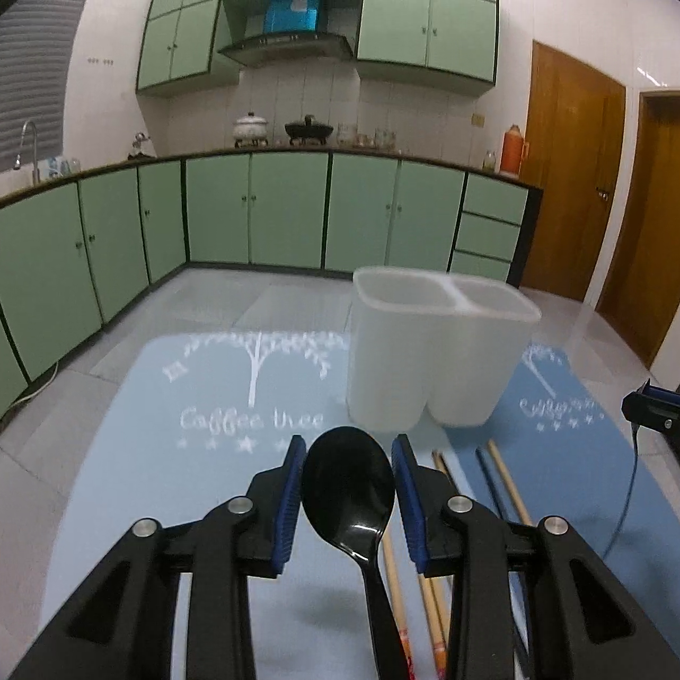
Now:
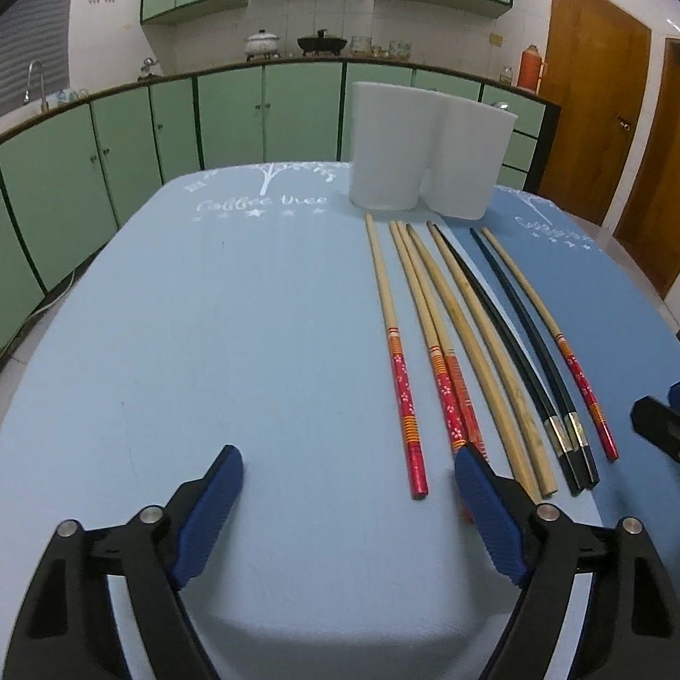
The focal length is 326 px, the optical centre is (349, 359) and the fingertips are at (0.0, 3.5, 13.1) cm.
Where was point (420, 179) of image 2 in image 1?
[426, 396]
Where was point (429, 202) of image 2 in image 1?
[433, 410]
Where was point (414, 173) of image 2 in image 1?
[422, 395]
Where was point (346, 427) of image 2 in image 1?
out of view
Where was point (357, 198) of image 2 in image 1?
[357, 420]
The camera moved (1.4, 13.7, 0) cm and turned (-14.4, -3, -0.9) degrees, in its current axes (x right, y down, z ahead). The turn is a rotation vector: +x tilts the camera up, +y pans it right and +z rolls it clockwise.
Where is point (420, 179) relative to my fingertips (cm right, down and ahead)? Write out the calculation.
In image 1: (426, 396)
Lens distortion: too large to triangulate
Depth by eye ≈ 27.1 cm
Right of the camera ≈ 6.8 cm
Down from the camera ≈ -17.2 cm
Offset = (right, down, depth) − fingertips = (6.8, -17.2, 27.1) − (0.0, 3.5, 13.1) = (6.8, -20.7, 14.0) cm
Would the fingertips close on that exact spot? no
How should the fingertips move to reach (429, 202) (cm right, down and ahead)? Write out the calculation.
In image 1: (433, 410)
Lens distortion: too large to triangulate
Depth by eye ≈ 29.7 cm
Right of the camera ≈ 8.2 cm
Down from the camera ≈ -16.0 cm
Offset = (right, down, depth) − fingertips = (8.2, -16.0, 29.7) − (0.0, 3.5, 13.1) = (8.2, -19.5, 16.6) cm
Would the fingertips close on that exact spot? no
